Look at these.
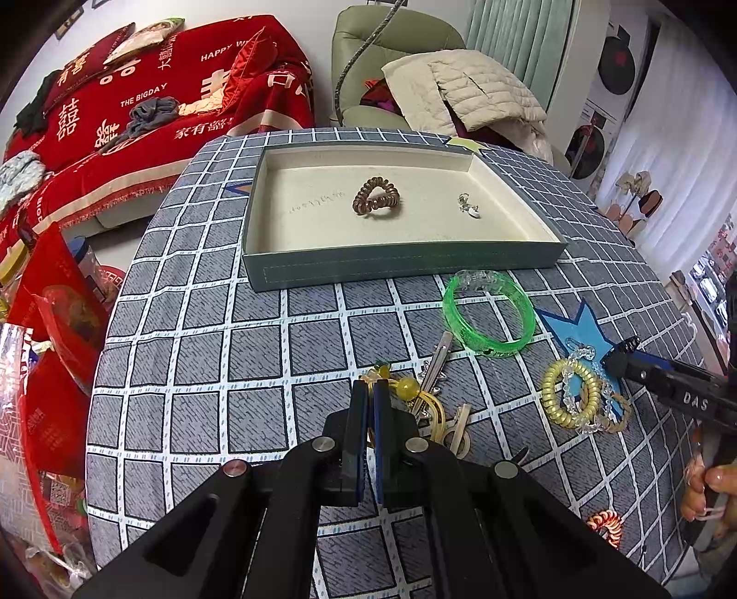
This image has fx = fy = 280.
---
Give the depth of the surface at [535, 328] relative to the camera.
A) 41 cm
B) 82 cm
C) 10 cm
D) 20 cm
D
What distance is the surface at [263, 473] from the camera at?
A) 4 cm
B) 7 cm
B
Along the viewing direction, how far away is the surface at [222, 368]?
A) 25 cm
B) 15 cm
B
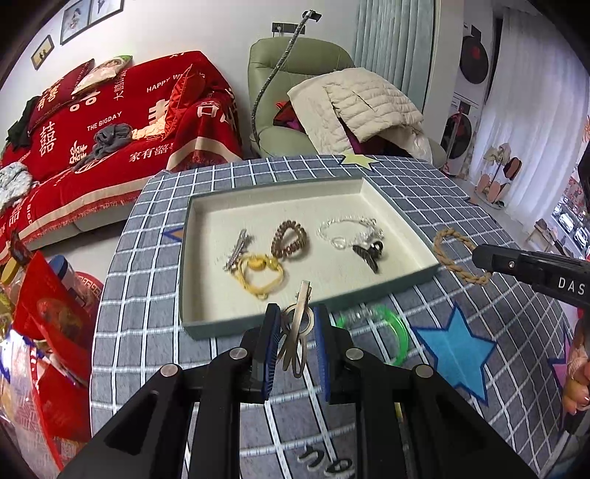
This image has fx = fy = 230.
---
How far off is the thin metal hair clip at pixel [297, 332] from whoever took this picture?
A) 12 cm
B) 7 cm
A
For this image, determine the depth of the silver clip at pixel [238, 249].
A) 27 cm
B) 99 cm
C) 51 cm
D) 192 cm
A
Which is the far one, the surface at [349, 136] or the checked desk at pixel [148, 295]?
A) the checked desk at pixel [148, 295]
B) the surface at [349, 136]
B
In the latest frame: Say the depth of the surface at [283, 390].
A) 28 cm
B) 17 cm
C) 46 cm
B
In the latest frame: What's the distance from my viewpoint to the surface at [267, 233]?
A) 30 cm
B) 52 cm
A
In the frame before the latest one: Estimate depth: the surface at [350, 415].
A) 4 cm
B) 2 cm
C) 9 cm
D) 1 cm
C
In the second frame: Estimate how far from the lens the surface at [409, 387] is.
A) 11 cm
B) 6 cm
B
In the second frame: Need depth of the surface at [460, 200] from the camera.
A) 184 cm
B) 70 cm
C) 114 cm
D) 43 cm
D
